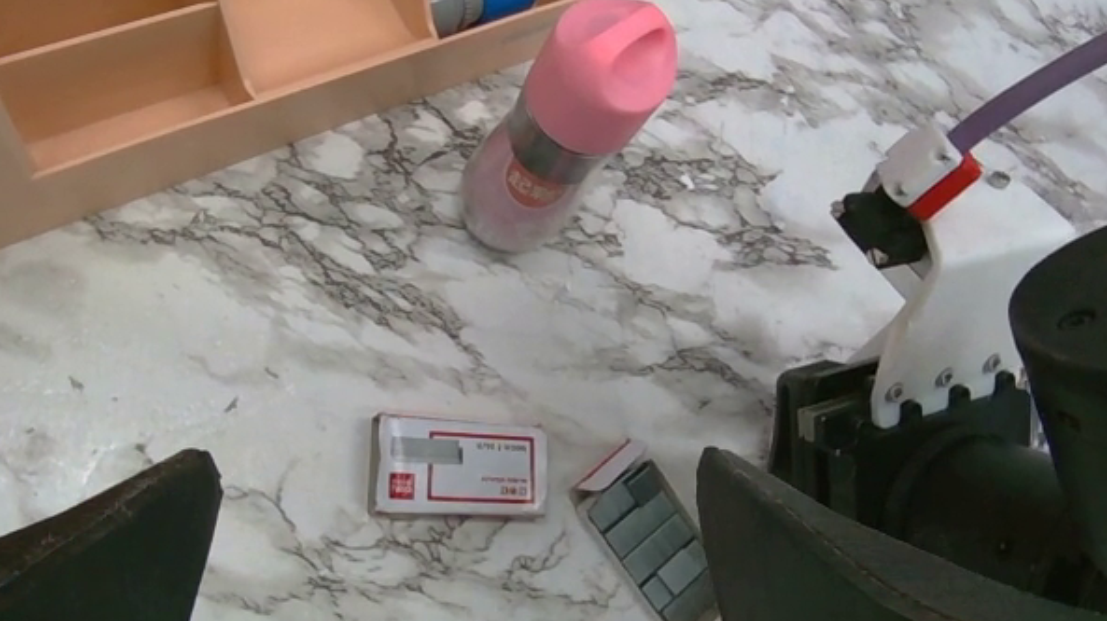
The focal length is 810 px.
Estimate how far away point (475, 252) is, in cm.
35.7
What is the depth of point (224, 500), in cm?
30.1
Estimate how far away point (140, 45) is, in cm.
28.1
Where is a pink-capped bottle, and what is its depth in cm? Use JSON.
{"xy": [600, 79], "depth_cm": 24.2}
